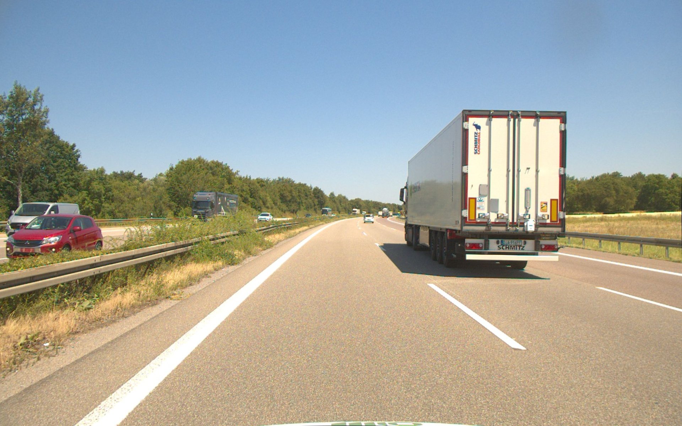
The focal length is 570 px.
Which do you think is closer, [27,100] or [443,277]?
[443,277]

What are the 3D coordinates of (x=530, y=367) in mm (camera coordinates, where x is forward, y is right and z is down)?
(5759, 1851, 1517)

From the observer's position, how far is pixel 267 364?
5.75m

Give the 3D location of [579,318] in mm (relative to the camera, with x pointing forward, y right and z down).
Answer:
(8761, 3563, 1583)

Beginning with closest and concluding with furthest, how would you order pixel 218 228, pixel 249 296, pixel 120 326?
pixel 120 326 → pixel 249 296 → pixel 218 228

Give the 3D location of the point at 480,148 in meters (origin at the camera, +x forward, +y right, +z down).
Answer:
(13.22, 3.07, -1.34)

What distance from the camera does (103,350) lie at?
20.7 feet

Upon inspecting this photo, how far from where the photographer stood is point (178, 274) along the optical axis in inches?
477

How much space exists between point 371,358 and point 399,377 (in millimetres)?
758

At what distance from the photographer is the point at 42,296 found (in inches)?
321

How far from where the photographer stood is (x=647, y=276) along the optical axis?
1520cm

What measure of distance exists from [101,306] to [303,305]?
3136mm

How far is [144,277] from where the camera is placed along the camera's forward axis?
1222 centimetres

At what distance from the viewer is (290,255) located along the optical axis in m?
20.3

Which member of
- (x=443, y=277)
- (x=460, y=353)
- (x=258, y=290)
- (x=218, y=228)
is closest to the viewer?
(x=460, y=353)

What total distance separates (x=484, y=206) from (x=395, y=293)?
11.8 feet

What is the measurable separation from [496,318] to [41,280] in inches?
257

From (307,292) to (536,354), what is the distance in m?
5.57

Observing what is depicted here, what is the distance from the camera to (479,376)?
5.45m

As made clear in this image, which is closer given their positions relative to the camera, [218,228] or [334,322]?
[334,322]

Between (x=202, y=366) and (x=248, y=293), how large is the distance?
204 inches

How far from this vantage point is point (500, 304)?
993cm

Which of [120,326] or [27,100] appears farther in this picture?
[27,100]
